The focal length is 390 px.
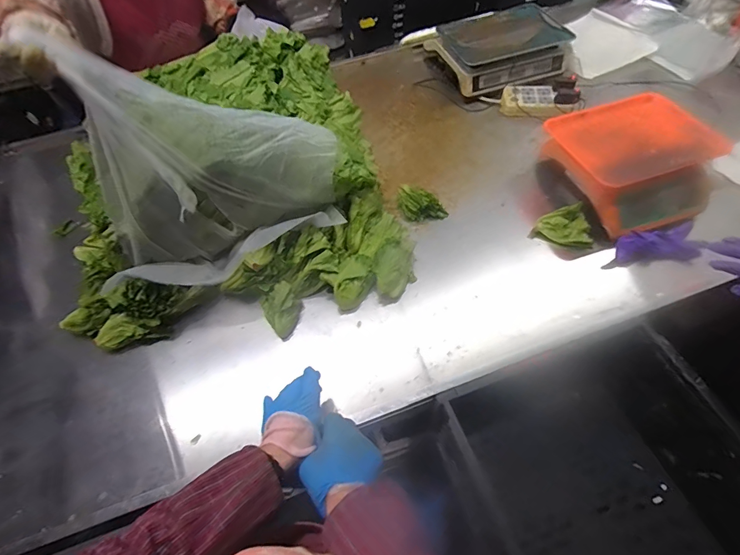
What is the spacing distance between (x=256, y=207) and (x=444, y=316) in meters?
0.411

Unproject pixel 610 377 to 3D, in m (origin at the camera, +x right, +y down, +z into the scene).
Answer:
(0.460, 0.191, 0.743)

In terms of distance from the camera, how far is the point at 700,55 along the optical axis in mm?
1158

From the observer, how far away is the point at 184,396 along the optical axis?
695 millimetres

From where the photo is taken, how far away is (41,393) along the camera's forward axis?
0.735 meters

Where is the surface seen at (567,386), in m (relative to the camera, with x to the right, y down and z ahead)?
(0.392, 0.217, 0.772)

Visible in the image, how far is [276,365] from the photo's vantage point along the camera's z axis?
0.713m

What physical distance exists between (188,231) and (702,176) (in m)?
0.992

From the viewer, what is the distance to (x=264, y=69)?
0.814m

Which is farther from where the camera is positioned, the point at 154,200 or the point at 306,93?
the point at 306,93

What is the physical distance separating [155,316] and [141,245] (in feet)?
0.443

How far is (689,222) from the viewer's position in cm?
80.0

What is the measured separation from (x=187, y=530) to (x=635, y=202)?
0.891 meters

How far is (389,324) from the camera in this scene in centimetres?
73.2

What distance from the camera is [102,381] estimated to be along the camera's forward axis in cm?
73.0

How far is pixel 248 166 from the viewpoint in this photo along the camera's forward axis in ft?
2.162

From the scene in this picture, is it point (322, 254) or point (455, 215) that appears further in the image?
point (455, 215)

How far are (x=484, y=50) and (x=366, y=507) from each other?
122.8 cm

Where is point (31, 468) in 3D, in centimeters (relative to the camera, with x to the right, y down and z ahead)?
(-56.5, 31.9, 64.9)

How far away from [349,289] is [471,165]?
483mm

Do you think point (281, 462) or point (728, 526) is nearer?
point (281, 462)
